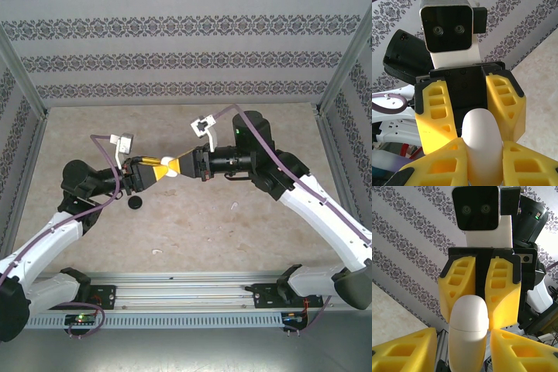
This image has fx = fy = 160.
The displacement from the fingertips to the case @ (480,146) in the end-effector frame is 0.3 cm left, 1.3 cm up and 1.1 cm back.
